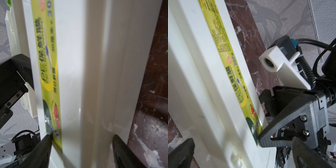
<question>How far away from the viewer does the closed dispenser @ (x=175, y=58) sit? A rough figure will do.</question>
<answer>~0.08 metres</answer>
<question>Operator check: the closed dispenser @ (x=175, y=58) left or right of TCP?</question>
<answer>left</answer>
<question>From what the wrist cam shows, up or down to be dead-on the closed dispenser @ (x=175, y=58)?</question>
<answer>up</answer>
